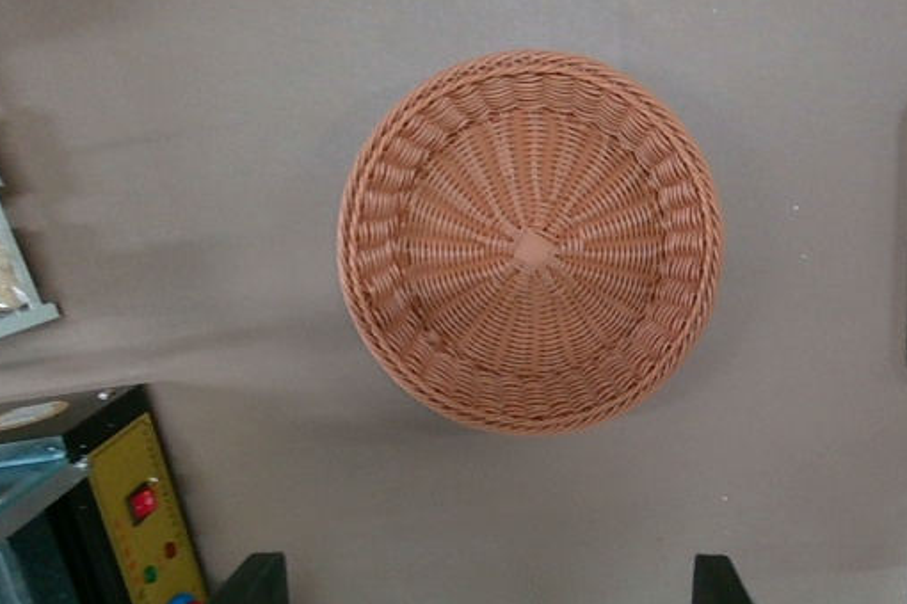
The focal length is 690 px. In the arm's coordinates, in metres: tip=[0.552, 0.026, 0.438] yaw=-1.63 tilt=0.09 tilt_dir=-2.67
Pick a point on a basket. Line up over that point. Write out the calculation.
Basket: at (529, 244)
Spot straight below the gripper: (507, 287)
Error right in the image ≈ 0.019 m
Error up in the image ≈ 0.035 m
Image right, in the arm's axes = (cos(yaw), sin(yaw)) = (cos(-1.63), sin(-1.63)) = (-0.059, -0.998)
Image up, in the arm's axes = (-sin(yaw), cos(yaw)) = (0.998, -0.059)
Move = error right × image right + error up × image up = 0.019 × (-0.059, -0.998) + 0.035 × (0.998, -0.059) = (0.034, -0.021) m
Goal = tip + move = (0.552, 0.026) + (0.034, -0.021) = (0.586, 0.005) m
Distance to move = √(0.034² + (-0.021)²) = 0.040 m
Lined up before moving (within 0.02 m)? 0.040 ≥ 0.02, so no
